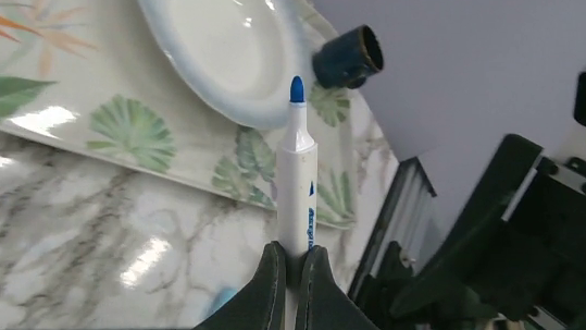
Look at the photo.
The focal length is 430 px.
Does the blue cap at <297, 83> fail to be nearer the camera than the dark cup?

no

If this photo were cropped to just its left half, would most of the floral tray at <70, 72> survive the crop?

yes

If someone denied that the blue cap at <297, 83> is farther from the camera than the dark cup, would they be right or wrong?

right

